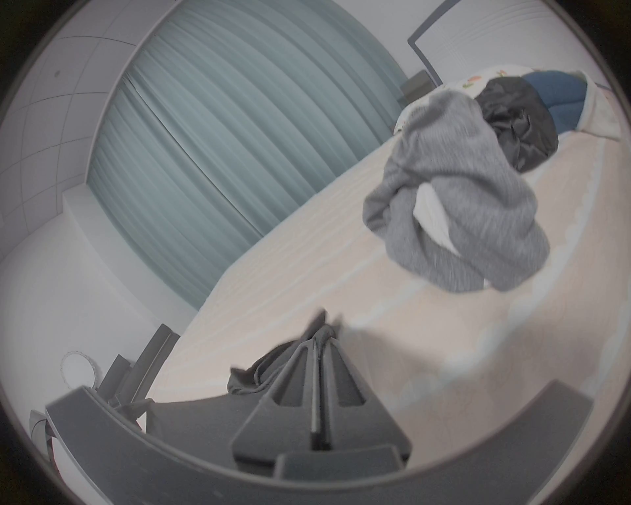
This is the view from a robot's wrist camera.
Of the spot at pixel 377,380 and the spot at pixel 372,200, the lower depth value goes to the spot at pixel 377,380.
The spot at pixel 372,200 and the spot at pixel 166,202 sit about 190.9cm from each other.
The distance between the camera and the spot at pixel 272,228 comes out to 141.9cm.
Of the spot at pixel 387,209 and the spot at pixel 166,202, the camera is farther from the spot at pixel 166,202.
